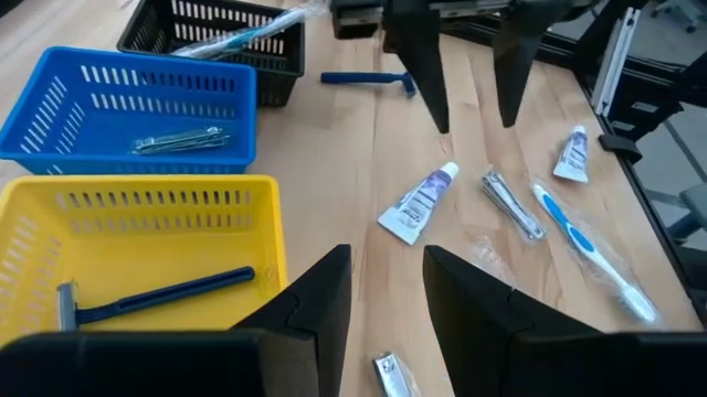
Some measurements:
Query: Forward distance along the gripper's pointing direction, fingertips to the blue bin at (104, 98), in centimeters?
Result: 22.0 cm
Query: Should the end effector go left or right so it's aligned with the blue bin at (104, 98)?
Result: Left
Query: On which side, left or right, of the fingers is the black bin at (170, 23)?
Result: Left
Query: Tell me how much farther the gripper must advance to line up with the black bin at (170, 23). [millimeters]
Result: 317 mm
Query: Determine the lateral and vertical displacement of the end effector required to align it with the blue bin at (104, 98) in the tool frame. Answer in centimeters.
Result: Left by 22.8 cm and up by 3.5 cm
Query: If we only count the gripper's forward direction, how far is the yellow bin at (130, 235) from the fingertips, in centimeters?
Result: 13.5 cm
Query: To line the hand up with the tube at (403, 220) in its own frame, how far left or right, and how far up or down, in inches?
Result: Right by 1.2 in and down by 2.7 in
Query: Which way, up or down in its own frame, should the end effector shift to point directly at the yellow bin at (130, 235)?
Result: Down
